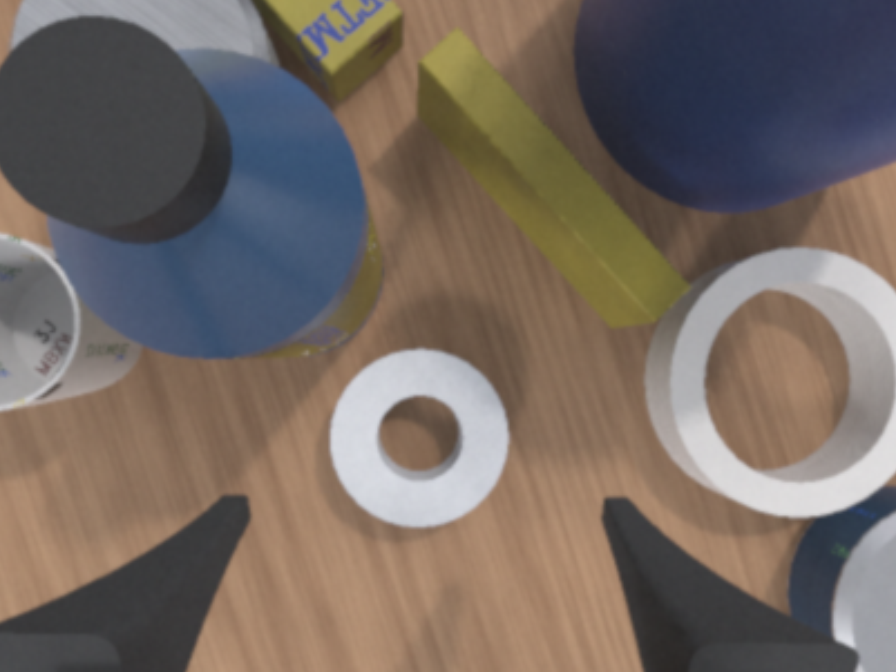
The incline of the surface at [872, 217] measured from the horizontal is 0 degrees.
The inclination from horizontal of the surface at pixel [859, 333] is 90 degrees.
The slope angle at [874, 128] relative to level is 89 degrees.
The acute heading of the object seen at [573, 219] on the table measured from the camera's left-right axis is 47 degrees.
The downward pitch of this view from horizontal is 86 degrees.
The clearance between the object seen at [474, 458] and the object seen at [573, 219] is 53 mm.
